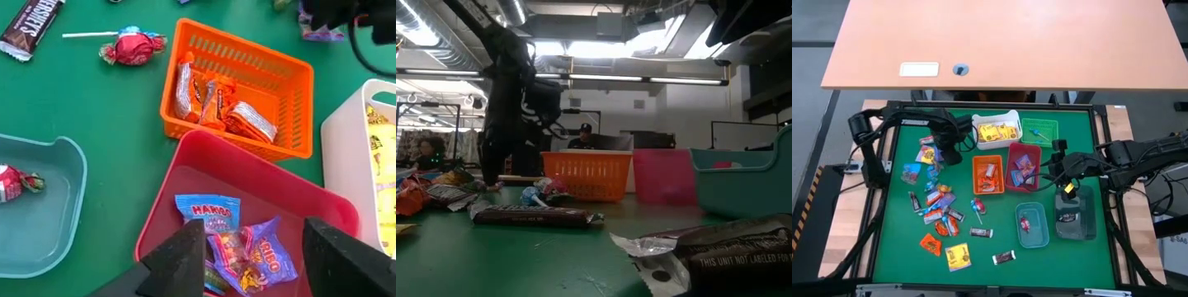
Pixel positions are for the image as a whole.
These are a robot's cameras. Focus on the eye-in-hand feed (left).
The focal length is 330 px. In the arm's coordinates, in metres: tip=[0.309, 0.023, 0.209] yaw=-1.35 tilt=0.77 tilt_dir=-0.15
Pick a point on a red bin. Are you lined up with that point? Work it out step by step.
Red bin: pixel (202, 165)
Going straight down, the gripper lands at: (153, 278)
Gap right in the picture ≈ 0.038 m
Gap up in the picture ≈ 0.108 m
Picture right, in the arm's axes = (cos(yaw), sin(yaw)) = (cos(-1.35), sin(-1.35)) = (0.219, -0.976)
Picture up, in the arm's axes = (-sin(yaw), cos(yaw)) = (0.976, 0.219)
Move = gap right × picture right + gap up × picture up = 0.038 × (0.219, -0.976) + 0.108 × (0.976, 0.219) = (0.114, -0.013) m
Goal = tip + move = (0.309, 0.023) + (0.114, -0.013) = (0.423, 0.010) m
Distance to move = √(0.114² + (-0.013)²) = 0.115 m
Lined up (within 0.02 m)? 0.115 ≥ 0.02, so no
